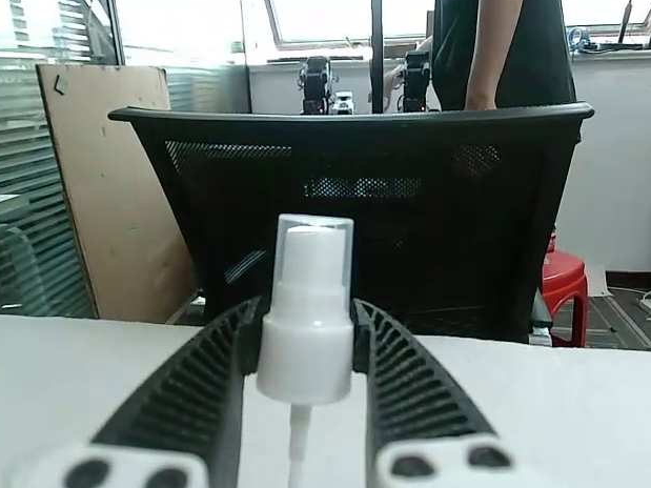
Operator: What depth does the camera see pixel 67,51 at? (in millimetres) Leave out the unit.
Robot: 965
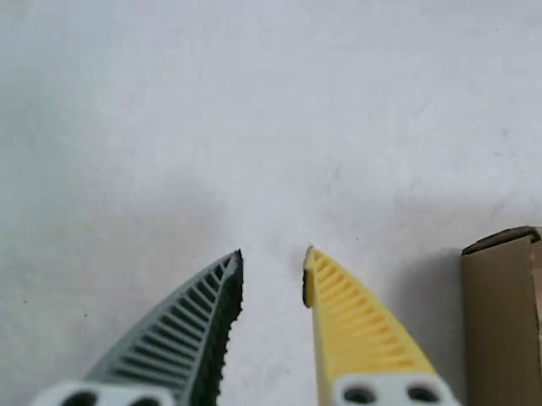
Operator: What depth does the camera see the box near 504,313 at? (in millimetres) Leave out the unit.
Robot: 156
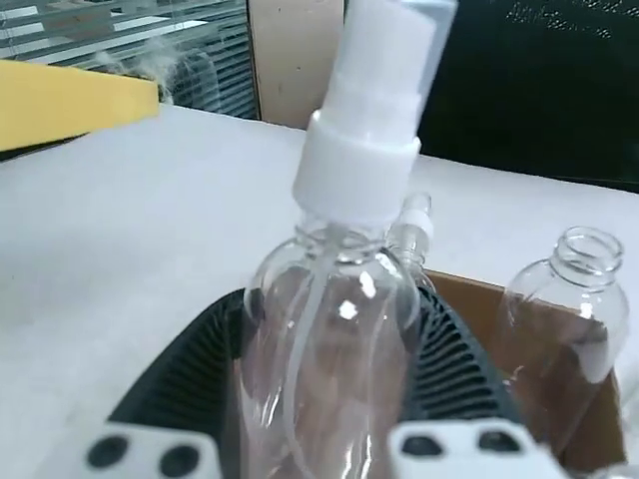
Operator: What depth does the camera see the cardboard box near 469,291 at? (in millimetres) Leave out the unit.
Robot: 230
